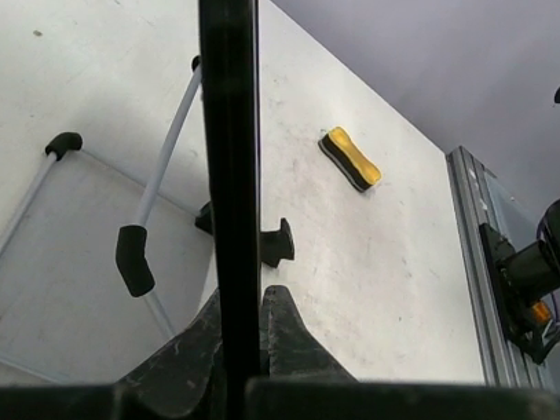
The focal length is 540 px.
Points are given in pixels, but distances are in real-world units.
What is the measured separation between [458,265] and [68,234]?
46.3cm

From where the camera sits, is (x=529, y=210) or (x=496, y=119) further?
(x=529, y=210)

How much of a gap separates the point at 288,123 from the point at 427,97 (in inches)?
14.78

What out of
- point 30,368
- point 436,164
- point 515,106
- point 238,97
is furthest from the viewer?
point 515,106

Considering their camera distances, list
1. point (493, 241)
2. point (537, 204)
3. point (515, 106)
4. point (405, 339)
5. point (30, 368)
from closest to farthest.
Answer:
point (30, 368)
point (405, 339)
point (493, 241)
point (515, 106)
point (537, 204)

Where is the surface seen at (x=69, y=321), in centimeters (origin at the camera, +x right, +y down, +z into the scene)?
(-10.6, 5.6, 26.8)

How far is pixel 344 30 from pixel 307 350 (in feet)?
2.496

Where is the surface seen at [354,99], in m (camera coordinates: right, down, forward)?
(0.098, -0.144, 0.718)

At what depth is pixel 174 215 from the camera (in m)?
0.365

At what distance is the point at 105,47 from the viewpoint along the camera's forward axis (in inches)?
16.83

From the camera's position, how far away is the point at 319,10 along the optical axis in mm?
782

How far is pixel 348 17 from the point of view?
0.783 metres

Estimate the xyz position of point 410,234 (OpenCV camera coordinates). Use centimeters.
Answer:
(14.2, 2.7, 58.8)

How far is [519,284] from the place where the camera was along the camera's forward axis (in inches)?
25.50

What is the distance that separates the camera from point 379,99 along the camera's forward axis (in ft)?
2.566

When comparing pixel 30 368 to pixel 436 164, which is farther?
pixel 436 164

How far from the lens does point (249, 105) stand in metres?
0.063

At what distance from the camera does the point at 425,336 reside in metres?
0.485

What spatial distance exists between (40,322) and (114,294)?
46 millimetres

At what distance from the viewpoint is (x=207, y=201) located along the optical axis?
0.396 metres

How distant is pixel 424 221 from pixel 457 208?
0.448 ft

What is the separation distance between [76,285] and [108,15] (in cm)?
26.8
